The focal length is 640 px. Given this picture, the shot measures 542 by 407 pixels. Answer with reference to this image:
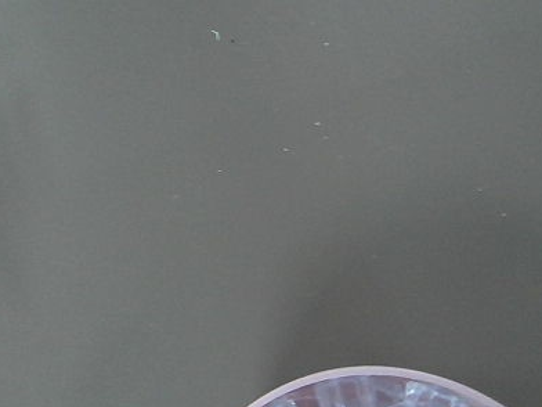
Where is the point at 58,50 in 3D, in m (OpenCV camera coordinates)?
(-0.136, -0.098, 0.405)

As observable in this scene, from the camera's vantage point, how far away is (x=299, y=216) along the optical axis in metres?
0.387

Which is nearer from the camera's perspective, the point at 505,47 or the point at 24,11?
the point at 505,47

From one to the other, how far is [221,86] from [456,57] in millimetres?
142

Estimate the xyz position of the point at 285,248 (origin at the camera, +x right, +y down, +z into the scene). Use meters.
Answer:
(0.009, 0.027, 0.387)

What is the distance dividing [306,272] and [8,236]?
188 mm

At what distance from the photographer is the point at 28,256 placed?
400 millimetres

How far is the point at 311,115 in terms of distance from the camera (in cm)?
38.9

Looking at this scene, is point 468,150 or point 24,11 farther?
point 24,11

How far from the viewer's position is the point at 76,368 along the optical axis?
0.395 metres

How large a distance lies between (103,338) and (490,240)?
0.238 metres

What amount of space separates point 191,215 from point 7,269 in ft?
0.400

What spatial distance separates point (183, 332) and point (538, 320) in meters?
0.206

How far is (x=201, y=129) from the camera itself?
39.5 cm

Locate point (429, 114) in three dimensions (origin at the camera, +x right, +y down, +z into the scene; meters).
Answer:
(0.094, -0.053, 0.383)

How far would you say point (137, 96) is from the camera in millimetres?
399

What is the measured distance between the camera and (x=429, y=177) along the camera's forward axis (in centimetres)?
38.2

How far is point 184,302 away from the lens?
1.282ft

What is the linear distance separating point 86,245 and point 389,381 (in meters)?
0.201

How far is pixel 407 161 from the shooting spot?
383 millimetres
